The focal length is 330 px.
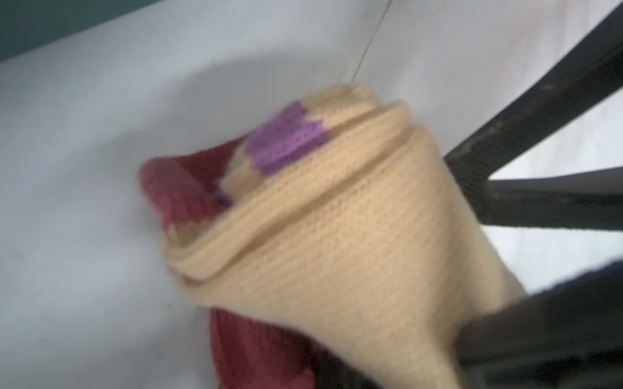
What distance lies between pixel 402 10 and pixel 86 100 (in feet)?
0.38

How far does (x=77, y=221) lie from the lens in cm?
8.8

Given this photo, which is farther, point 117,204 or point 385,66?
point 385,66

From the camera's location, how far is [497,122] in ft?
0.24

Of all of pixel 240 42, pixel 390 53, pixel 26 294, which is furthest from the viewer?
pixel 390 53

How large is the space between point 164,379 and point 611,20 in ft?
0.43

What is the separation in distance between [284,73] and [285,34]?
14 millimetres

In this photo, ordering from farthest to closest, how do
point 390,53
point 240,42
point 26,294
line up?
1. point 390,53
2. point 240,42
3. point 26,294

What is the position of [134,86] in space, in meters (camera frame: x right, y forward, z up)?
(-0.048, 0.094, 0.028)

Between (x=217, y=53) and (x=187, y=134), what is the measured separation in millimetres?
26

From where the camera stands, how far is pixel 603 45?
0.06 m

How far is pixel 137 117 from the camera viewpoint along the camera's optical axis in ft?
0.31

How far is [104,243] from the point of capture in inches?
3.53

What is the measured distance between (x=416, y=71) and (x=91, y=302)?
12.6cm

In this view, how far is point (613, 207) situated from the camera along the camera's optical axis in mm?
77

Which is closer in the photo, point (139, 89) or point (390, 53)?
point (139, 89)

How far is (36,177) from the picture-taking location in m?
0.09

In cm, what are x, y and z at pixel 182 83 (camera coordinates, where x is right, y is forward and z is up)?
(-3.7, 9.8, 3.1)

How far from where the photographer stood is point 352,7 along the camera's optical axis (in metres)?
0.12

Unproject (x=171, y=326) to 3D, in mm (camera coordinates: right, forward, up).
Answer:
(-35, 93, -31)

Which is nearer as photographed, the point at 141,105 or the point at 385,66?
the point at 141,105

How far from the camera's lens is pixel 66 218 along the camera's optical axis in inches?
3.44

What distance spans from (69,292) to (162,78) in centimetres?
5.4
